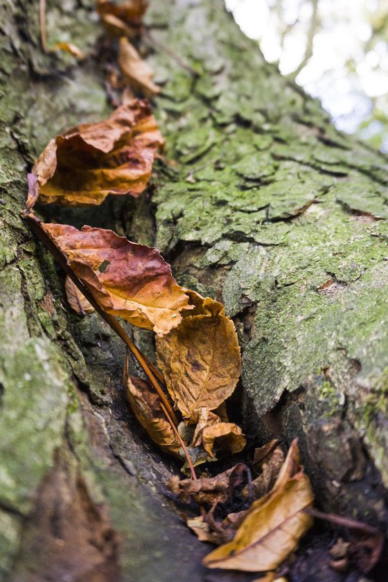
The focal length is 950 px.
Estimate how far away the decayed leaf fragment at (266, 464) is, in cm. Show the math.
Endpoints: (275, 440), (254, 500)
True size: about 3.4 cm
Size in pixels = sqrt((275 - 254)^2 + (500 - 440)^2) = 64 px
Depth = focal length * true size / size in pixels = 950 * 3.4 / 64 = 50.5 cm
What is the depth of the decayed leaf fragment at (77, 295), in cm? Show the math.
Endpoints: (65, 278), (92, 311)
True size: about 2.6 cm
Size in pixels = sqrt((92 - 65)^2 + (311 - 278)^2) = 43 px
Depth = focal length * true size / size in pixels = 950 * 2.6 / 43 = 57.4 cm
